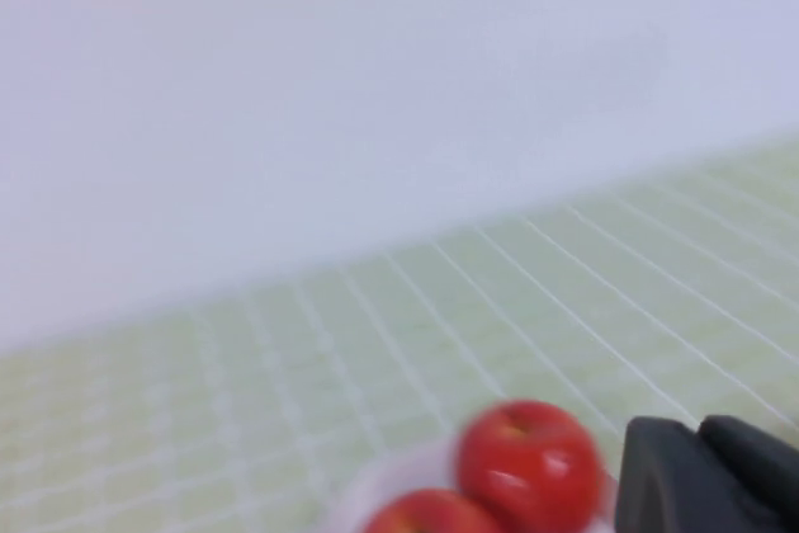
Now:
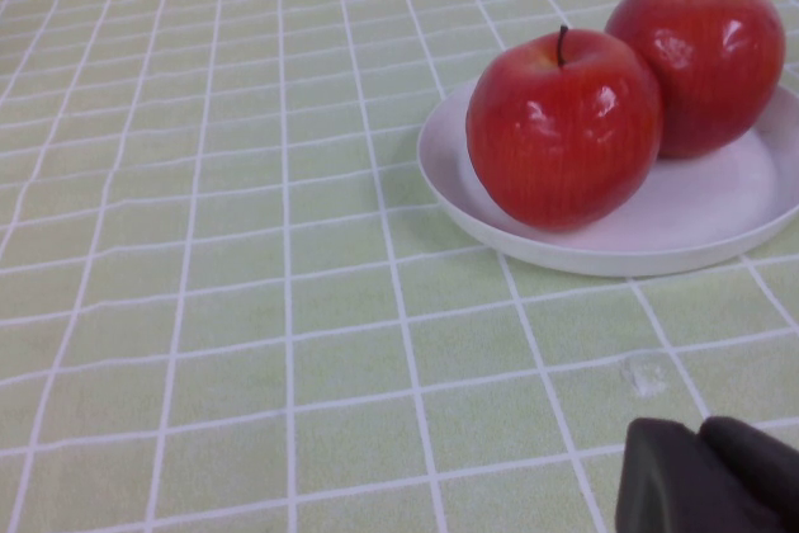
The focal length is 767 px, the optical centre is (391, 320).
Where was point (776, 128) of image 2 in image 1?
[613, 514]
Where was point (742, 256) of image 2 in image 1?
out of view
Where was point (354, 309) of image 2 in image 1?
out of view
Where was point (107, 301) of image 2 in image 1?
out of view
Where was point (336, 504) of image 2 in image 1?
out of view
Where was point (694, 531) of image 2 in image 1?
on the gripper
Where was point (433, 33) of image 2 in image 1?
[305, 408]
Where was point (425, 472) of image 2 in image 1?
out of view
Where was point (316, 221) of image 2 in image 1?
out of view
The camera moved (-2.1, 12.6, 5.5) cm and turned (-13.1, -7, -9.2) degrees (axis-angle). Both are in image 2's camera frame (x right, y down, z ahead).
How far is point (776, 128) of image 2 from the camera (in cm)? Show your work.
Same point in image 1: (613, 514)
Lens distortion: small
Without the rotation = (613, 514) rotated by (13.1, 7, 9.2) degrees = (688, 380)
Disparity in y = 380 - 128 = 252 px
Pixels from centre = 380 - 320 = 60 px
Depth = (focal length · move down - pixels from centre · move ahead) / disparity = (767 · 12.6 - 60 · 5.5) / 252 = (9664.2 - 330) / 252 = 9334.2 / 252 = 37.0 cm
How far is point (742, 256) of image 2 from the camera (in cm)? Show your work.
Same point in image 1: out of view, so can't triangulate
Depth ≈ 32.9 cm
